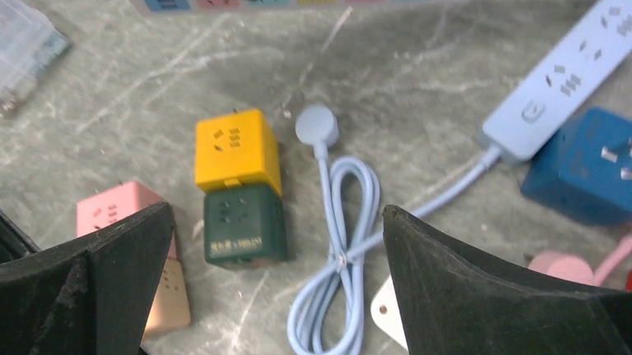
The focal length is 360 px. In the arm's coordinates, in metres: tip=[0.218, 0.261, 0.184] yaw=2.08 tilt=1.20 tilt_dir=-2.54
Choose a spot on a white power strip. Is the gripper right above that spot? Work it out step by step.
White power strip: pixel (594, 48)
Spot straight below the gripper: (326, 247)
Error right in the picture ~ 0.224 m
Error up in the picture ~ 0.153 m
Picture right, in the arm's axes = (cos(yaw), sin(yaw)) = (cos(2.08), sin(2.08)) = (-0.487, 0.873)
Picture up, in the arm's axes = (-sin(yaw), cos(yaw)) = (-0.873, -0.487)
Move = error right * picture right + error up * picture up = 0.224 * (-0.487, 0.873) + 0.153 * (-0.873, -0.487) = (-0.243, 0.121) m
Goal = tip + move = (0.218, 0.261) + (-0.243, 0.121) = (-0.025, 0.382) m
Distance to move = sqrt((-0.243)**2 + 0.121**2) = 0.271 m
Lined up (within 0.02 m)? 0.271 >= 0.02, so no
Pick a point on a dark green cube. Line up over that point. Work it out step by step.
Dark green cube: pixel (245, 242)
Spot straight below the gripper: (326, 247)
Error right in the picture ~ -0.055 m
Error up in the picture ~ 0.001 m
Picture right, in the arm's axes = (cos(yaw), sin(yaw)) = (cos(2.08), sin(2.08)) = (-0.487, 0.873)
Picture up, in the arm's axes = (-sin(yaw), cos(yaw)) = (-0.873, -0.487)
Move = error right * picture right + error up * picture up = -0.055 * (-0.487, 0.873) + 0.001 * (-0.873, -0.487) = (0.026, -0.049) m
Goal = tip + move = (0.218, 0.261) + (0.026, -0.049) = (0.244, 0.212) m
Distance to move = sqrt(0.026**2 + (-0.049)**2) = 0.055 m
Already lined up (within 0.02 m)? 0.055 >= 0.02, so no
